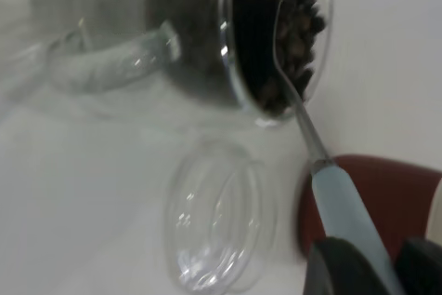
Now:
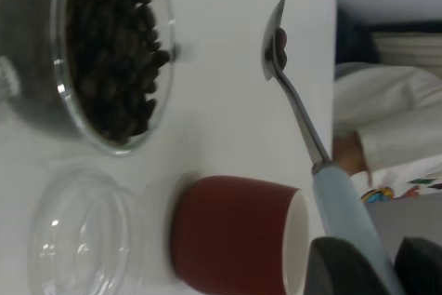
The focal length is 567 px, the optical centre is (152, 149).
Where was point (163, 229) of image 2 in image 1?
[293, 207]
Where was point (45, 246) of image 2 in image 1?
[182, 215]
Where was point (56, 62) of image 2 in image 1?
[222, 26]
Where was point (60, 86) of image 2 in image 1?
[224, 51]
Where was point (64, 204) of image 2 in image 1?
[200, 174]
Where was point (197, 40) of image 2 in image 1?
[338, 9]
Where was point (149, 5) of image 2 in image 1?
out of view
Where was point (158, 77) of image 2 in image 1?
[314, 45]
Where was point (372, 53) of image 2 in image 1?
out of view
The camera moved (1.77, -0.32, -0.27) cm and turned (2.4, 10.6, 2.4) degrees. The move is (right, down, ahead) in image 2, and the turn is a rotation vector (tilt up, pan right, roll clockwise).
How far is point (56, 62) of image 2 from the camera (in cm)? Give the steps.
In image 1: (222, 26)
Lens distortion: small
Corrected for the turn = (222, 26) rotated by (-2.4, -10.6, -2.4) degrees = (112, 51)
Disparity in x = 112 - 56 = 56 px
Pixels from centre = 112 - 152 = -40 px
Depth = (focal length * move right - pixels from centre * move ahead) / disparity = (567 * 1.77 - (-40) * (-0.27)) / 56 = (1003.59 - 10.8) / 56 = 992.79 / 56 = 17.7 cm
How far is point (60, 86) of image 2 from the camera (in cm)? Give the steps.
In image 1: (224, 51)
Lens distortion: small
Corrected for the turn = (224, 51) rotated by (-2.4, -10.6, -2.4) degrees = (115, 75)
Disparity in x = 115 - 60 = 55 px
Pixels from centre = 115 - 152 = -37 px
Depth = (focal length * move right - pixels from centre * move ahead) / disparity = (567 * 1.77 - (-37) * (-0.27)) / 55 = (1003.59 - 9.99) / 55 = 993.6 / 55 = 18.1 cm
